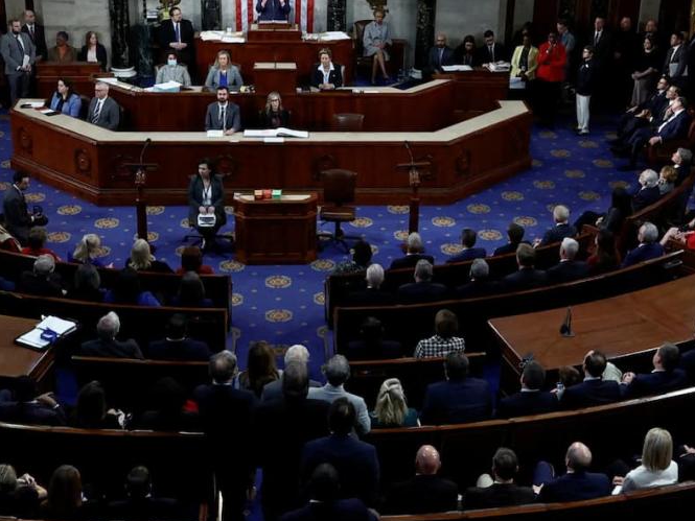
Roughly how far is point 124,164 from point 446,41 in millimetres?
6385

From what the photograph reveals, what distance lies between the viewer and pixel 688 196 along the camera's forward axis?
1189cm

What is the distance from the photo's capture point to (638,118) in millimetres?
15473

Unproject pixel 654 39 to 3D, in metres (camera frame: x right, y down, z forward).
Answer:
(4.96, -3.58, 17.79)

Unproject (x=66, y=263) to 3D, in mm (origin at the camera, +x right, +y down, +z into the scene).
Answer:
(-2534, 27, 10120)

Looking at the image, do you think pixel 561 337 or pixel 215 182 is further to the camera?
pixel 215 182

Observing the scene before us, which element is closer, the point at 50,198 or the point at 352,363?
the point at 352,363

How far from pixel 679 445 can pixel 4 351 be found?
4.89 metres

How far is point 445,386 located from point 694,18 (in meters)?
13.4

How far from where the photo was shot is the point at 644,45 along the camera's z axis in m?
17.7

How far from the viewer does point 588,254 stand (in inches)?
414

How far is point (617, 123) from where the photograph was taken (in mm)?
17382

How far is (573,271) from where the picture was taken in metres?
9.56

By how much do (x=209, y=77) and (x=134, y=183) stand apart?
2200 millimetres

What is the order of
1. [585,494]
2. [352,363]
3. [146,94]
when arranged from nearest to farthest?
[585,494], [352,363], [146,94]

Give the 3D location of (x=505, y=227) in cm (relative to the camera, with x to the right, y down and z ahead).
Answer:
(186, -40, 1307)

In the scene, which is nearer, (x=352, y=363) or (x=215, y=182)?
(x=352, y=363)

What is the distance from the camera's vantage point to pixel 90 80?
15769 mm

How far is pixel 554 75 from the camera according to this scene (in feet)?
54.6

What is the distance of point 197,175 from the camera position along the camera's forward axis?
12142 millimetres

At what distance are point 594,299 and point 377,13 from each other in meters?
9.60

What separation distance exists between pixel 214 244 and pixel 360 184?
2.24 metres

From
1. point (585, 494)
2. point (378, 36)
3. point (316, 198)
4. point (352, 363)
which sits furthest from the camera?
point (378, 36)
